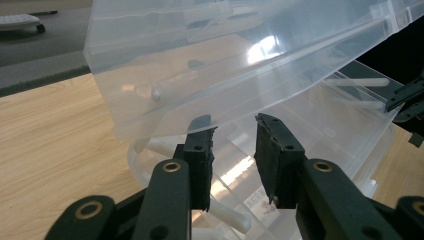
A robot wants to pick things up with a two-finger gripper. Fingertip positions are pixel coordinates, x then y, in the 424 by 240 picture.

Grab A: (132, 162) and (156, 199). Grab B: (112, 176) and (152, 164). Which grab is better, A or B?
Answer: B

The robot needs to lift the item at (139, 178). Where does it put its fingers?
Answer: [[123, 176], [143, 167]]

